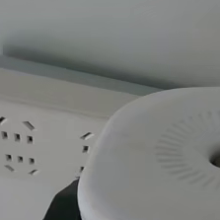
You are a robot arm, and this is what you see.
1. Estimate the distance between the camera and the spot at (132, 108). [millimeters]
88 millimetres
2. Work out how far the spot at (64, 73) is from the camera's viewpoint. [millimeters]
192 millimetres
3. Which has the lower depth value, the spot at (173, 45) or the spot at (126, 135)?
the spot at (126, 135)
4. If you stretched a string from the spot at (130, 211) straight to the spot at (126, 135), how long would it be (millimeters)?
22 millimetres
